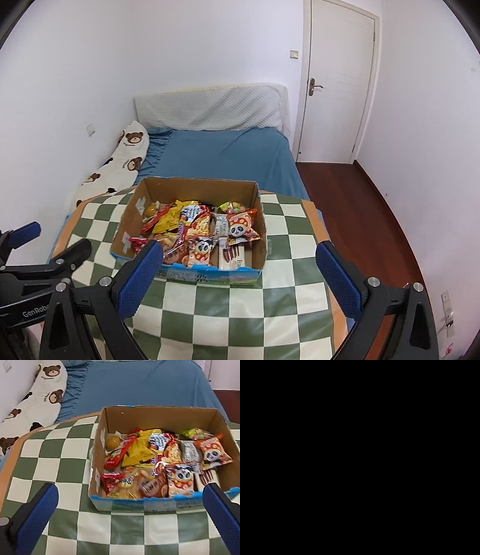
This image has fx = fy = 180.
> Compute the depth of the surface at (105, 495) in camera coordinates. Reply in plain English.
The surface at (105, 495) appears at a camera distance of 435 mm.
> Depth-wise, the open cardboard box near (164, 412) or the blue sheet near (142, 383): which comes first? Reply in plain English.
From the camera's viewpoint, the closer of the open cardboard box near (164, 412) and the blue sheet near (142, 383) is the open cardboard box.
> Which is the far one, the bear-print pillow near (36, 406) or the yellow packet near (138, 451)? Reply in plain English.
Of the bear-print pillow near (36, 406) and the yellow packet near (138, 451), the camera is farther from the bear-print pillow.
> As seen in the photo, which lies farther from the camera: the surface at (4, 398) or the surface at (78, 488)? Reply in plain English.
Of the surface at (4, 398) and the surface at (78, 488), the one with the larger depth is the surface at (4, 398).
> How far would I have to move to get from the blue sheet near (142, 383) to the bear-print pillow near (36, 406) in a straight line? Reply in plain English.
From the blue sheet near (142, 383) to the bear-print pillow near (36, 406) it is 839 mm.
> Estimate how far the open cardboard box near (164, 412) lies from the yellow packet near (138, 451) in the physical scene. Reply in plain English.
The estimated distance from the open cardboard box near (164, 412) to the yellow packet near (138, 451) is 132 mm.
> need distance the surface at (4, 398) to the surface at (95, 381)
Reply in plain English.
As the crow flies, the surface at (4, 398) to the surface at (95, 381) is 764 mm.
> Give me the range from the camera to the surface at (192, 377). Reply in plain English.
In camera coordinates, the surface at (192, 377) has a depth of 1251 mm.
